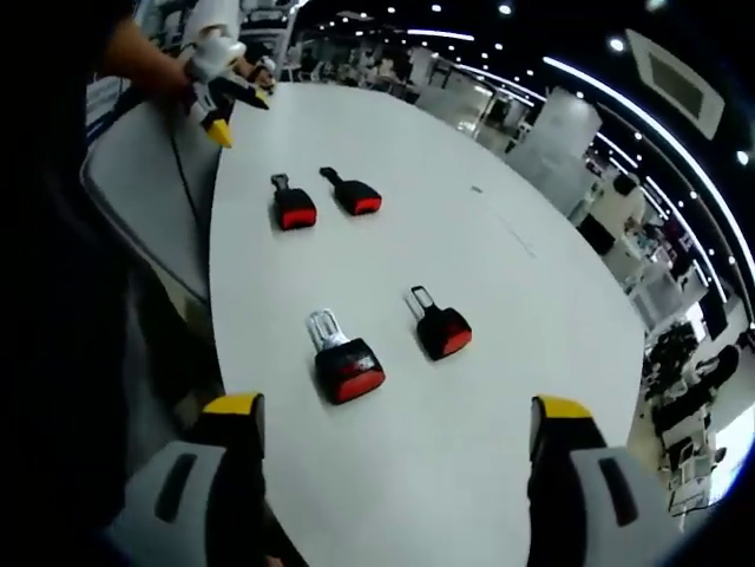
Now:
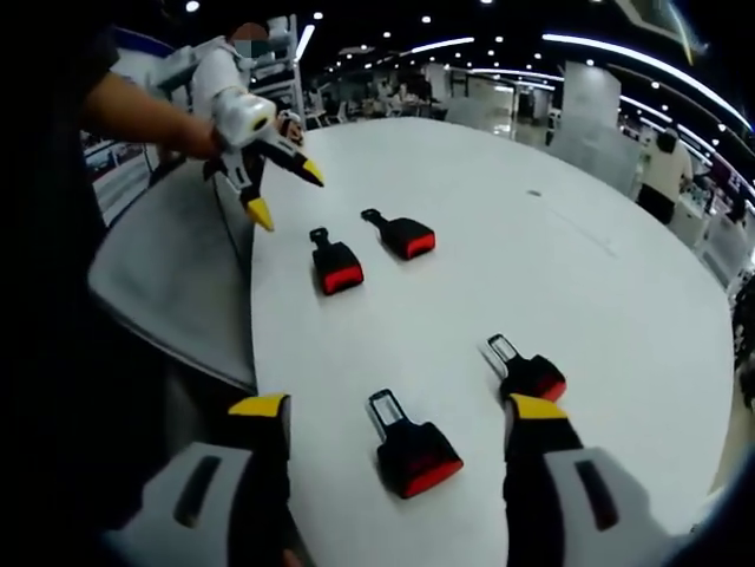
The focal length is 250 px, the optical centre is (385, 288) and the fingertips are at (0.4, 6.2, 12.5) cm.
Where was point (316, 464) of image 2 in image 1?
[259, 369]
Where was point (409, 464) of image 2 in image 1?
[341, 372]
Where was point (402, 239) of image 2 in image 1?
[353, 197]
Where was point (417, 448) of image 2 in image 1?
[348, 359]
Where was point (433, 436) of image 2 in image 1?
[362, 350]
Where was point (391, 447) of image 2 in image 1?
[326, 356]
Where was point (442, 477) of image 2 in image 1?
[368, 387]
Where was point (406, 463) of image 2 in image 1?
[338, 371]
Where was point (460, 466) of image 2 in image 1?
[383, 378]
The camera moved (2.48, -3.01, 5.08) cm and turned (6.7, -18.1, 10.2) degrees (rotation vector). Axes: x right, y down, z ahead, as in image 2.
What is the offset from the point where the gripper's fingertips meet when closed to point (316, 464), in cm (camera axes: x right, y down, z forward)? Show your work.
Match in image 1: (259, 369)
Lens distortion: too large to triangulate
Depth ≈ 15.9 cm
Right of the camera ≈ -5.5 cm
Down from the camera ≈ 14.1 cm
From the fingertips = (right, down, depth) − fingertips = (-5.5, 14.1, 15.9) − (0.4, 6.2, 12.5) = (-5.9, 7.9, 3.4) cm
Would the fingertips close on that exact spot? no
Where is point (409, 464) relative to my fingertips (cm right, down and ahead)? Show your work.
Match in image 1: (341, 372)
Lens distortion: too large to triangulate
Depth ≈ 13.3 cm
Right of the camera ≈ 1.5 cm
Down from the camera ≈ 11.4 cm
From the fingertips = (right, down, depth) − fingertips = (1.5, 11.4, 13.3) − (0.4, 6.2, 12.5) = (1.1, 5.2, 0.8) cm
Would the fingertips close on that exact spot? no
